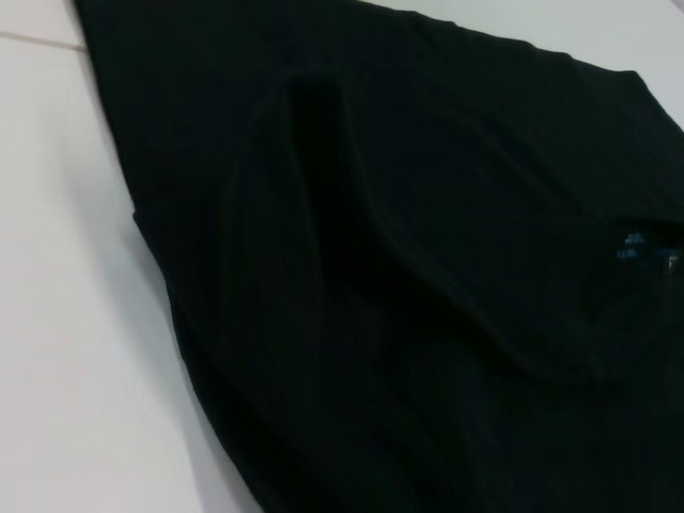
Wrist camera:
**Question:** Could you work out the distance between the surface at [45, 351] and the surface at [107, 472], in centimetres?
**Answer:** 4.1

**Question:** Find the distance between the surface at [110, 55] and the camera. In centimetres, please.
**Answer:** 29.1

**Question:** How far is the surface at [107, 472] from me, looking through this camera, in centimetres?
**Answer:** 17.8

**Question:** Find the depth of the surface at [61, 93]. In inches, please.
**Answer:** 10.5

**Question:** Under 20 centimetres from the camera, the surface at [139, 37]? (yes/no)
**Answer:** no

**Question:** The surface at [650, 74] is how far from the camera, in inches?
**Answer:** 26.1

